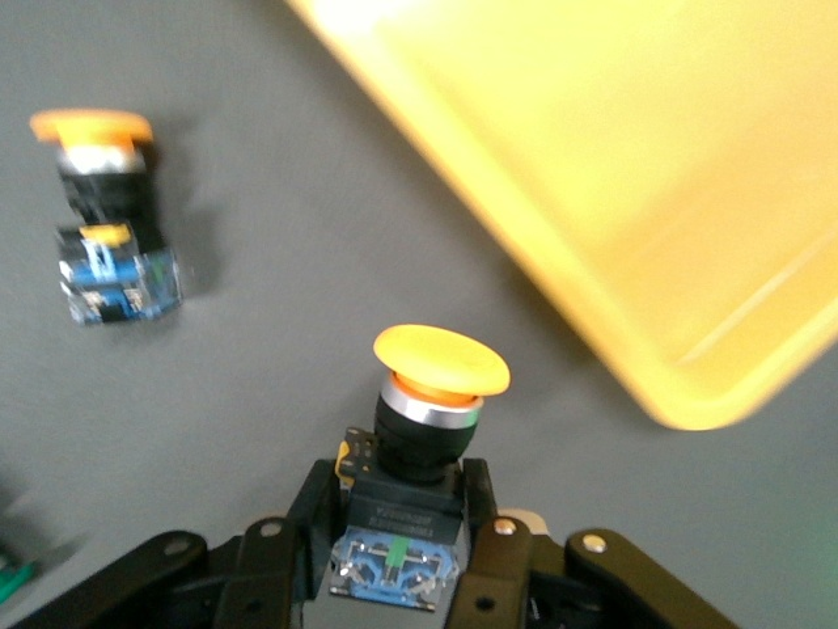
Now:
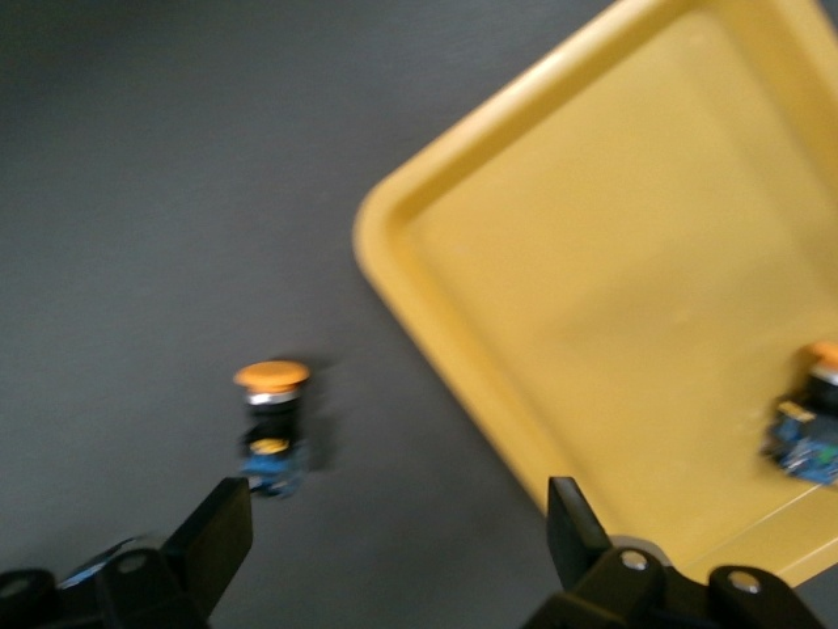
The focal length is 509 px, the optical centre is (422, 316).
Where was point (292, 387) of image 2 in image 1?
[132, 148]
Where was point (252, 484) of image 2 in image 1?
[87, 306]
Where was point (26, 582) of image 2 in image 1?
on the gripper
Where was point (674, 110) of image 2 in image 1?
out of view
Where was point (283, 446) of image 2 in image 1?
[129, 238]
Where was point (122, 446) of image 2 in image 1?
out of view
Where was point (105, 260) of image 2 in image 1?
out of view
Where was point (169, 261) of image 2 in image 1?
out of view
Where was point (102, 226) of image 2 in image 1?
out of view
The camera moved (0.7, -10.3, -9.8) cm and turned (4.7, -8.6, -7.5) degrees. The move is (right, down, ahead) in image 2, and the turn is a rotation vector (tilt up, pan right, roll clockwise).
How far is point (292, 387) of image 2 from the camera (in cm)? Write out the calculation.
Match in image 1: (132, 148)
Lens distortion: small
Without the rotation = (132, 148) rotated by (-4.7, 8.6, 7.5) degrees = (250, 174)
Disparity in y = 174 - 387 = -213 px
Pixels from centre = 174 - 316 = -142 px
Depth = (focal length * move down - pixels from centre * move ahead) / disparity = (509 * (-10.3) - (-142) * (-9.8)) / (-213) = (-5242.7 - 1391.6) / (-213) = -6634.3 / (-213) = 31.1 cm
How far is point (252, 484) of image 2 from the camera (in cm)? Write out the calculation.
Match in image 1: (87, 306)
Lens distortion: small
Without the rotation = (87, 306) rotated by (-4.7, 8.6, 7.5) degrees = (189, 311)
Disparity in y = 311 - 484 = -173 px
Pixels from centre = 311 - 316 = -5 px
Depth = (focal length * move down - pixels from centre * move ahead) / disparity = (509 * (-10.3) - (-5) * (-9.8)) / (-173) = (-5242.7 - 49) / (-173) = -5291.7 / (-173) = 30.6 cm
